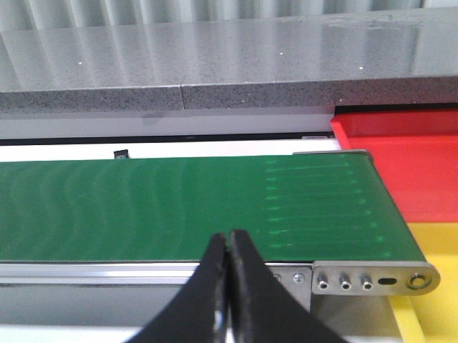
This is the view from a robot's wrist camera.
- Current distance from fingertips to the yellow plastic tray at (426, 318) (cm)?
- 22.9 cm
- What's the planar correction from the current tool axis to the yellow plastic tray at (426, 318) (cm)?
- right by 14.8 cm / down by 13.3 cm
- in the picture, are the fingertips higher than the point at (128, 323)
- yes
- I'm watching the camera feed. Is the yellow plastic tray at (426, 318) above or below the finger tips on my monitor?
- below
